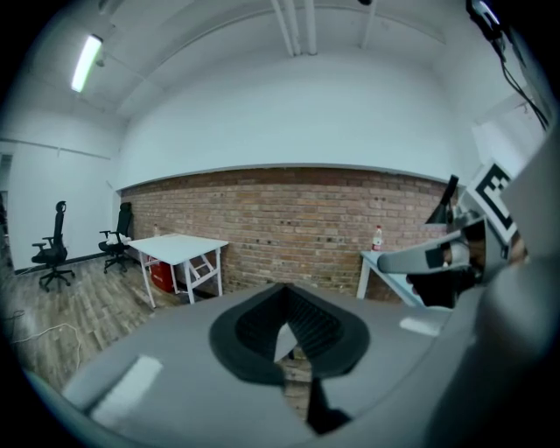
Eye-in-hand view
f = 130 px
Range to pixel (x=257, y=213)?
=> 45.1 in
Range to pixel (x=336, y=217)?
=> 40.4 in
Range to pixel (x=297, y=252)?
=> 43.2 in
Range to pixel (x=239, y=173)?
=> 45.6 in
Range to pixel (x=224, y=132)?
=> 40.3 in
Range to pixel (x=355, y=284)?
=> 39.9 in
